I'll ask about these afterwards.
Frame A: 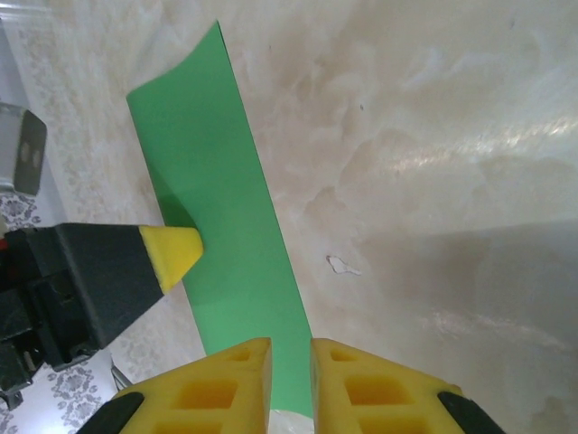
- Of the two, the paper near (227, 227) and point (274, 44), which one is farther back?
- the paper near (227, 227)
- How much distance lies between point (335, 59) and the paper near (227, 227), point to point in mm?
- 112 millimeters
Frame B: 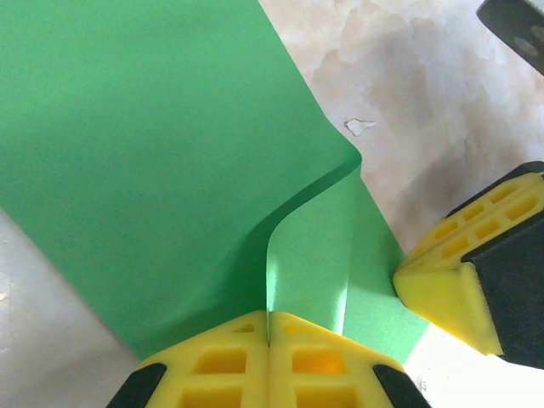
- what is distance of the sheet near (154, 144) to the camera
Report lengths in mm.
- 94 millimeters
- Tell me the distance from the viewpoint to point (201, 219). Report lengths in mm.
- 99 millimeters
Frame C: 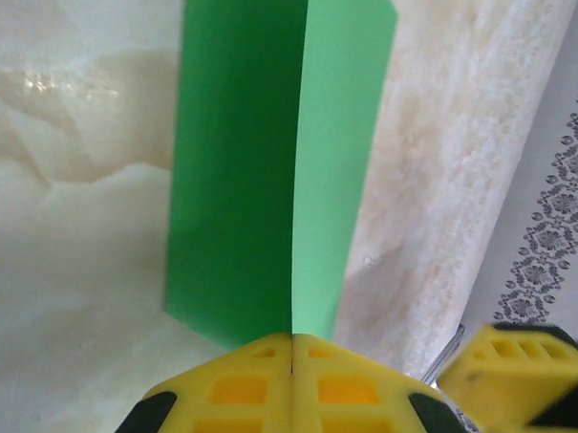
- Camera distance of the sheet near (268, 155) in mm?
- 90 millimeters
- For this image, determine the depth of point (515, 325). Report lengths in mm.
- 175 millimeters
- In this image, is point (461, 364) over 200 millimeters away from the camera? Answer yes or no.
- no
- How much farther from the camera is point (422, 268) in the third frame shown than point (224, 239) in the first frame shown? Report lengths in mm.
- 106 millimeters
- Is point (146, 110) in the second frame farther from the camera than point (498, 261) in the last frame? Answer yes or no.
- no
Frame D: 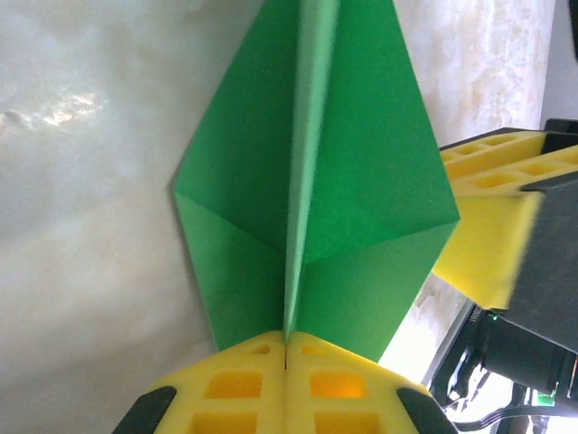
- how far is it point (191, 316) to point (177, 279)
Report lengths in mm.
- 13 millimeters
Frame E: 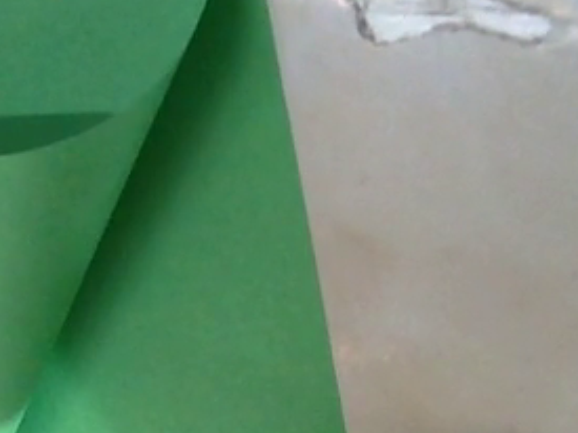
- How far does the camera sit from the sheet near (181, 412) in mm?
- 87 millimeters
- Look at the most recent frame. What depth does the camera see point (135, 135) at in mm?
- 77 millimeters
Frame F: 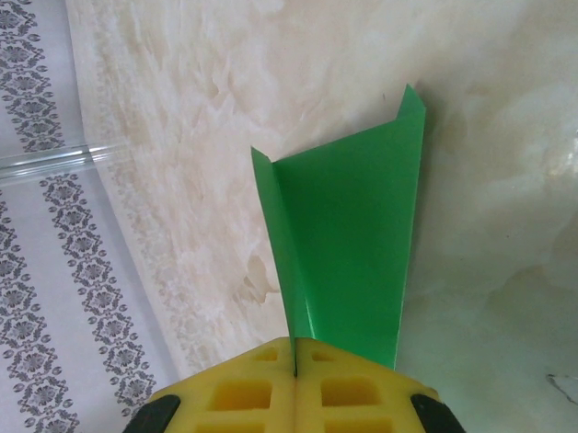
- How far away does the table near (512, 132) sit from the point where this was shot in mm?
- 79 millimeters
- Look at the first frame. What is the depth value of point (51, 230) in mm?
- 157 millimeters
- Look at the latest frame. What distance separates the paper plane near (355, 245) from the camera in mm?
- 124 millimeters
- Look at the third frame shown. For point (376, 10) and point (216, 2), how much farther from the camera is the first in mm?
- 50 millimeters
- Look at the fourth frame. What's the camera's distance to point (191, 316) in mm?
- 96 millimeters
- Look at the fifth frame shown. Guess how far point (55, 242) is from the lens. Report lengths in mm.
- 81 millimeters
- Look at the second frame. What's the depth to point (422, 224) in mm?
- 149 millimeters
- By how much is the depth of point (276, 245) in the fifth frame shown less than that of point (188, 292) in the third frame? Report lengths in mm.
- 29 millimeters
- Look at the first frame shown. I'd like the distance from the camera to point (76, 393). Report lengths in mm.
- 688 millimeters
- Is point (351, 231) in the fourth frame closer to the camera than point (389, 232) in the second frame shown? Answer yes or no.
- yes
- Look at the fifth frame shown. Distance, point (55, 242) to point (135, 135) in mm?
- 14 millimeters
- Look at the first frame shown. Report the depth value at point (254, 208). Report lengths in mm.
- 173 millimeters
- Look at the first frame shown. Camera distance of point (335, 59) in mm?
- 114 millimeters
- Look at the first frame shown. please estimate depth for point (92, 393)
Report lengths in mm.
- 704 millimeters
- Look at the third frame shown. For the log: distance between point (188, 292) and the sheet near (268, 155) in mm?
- 44 millimeters
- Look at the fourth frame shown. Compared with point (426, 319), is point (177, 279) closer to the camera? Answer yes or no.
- yes
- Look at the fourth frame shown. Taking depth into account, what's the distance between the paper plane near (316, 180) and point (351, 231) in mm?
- 15 millimeters
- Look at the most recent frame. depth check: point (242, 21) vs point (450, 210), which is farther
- point (242, 21)
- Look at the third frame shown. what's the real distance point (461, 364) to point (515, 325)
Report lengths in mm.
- 45 millimeters
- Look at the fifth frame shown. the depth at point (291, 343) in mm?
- 76 millimeters
